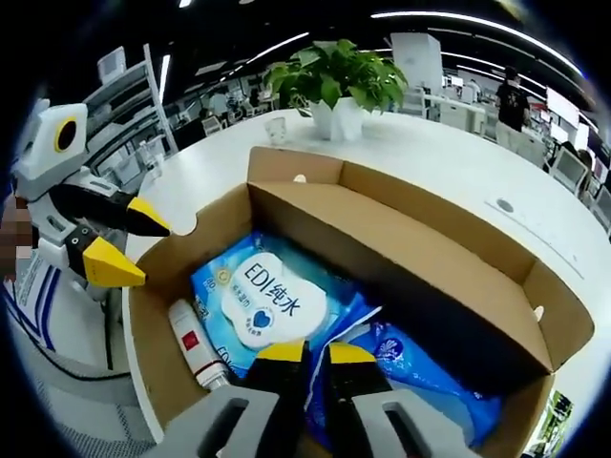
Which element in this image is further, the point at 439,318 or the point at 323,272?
the point at 323,272

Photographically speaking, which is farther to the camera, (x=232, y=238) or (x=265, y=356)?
(x=232, y=238)

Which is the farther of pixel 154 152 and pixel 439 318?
pixel 154 152

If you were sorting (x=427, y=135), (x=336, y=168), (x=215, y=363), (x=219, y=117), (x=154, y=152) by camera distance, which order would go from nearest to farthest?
(x=215, y=363), (x=336, y=168), (x=427, y=135), (x=154, y=152), (x=219, y=117)

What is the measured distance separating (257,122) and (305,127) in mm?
567

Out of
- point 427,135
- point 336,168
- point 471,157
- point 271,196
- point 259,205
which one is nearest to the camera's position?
point 271,196

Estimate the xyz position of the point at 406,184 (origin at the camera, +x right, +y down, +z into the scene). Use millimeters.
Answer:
(111, -73, 218)

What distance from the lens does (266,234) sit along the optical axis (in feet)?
0.686

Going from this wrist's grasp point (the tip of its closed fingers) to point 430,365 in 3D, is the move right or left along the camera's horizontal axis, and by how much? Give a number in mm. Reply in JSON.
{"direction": "right", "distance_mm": 50}

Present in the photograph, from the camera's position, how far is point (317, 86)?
364mm

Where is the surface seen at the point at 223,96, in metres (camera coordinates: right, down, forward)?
(-2.611, -4.313, 4.248)

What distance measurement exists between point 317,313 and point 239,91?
6.666 metres

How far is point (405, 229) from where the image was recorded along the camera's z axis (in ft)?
0.545

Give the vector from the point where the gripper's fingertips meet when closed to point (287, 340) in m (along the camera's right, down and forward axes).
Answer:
(-0.029, 0.008, -0.003)

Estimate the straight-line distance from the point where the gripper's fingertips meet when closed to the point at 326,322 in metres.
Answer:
0.005

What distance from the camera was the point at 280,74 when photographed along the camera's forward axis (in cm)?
37.1

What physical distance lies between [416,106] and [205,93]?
5.548 m

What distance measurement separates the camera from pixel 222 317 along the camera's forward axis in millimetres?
158

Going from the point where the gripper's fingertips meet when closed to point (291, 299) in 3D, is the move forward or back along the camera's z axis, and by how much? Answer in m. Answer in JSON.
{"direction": "forward", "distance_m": 0.020}

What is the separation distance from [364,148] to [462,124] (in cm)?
272.9

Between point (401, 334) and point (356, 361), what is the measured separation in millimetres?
37

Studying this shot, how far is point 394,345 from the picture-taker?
93mm

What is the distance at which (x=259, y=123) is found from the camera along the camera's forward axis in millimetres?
1010

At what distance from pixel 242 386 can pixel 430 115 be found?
3.490 m

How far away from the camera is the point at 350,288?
0.441 ft

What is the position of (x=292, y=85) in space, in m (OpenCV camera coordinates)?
(-0.053, -0.395, 0.381)

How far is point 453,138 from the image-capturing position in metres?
0.499
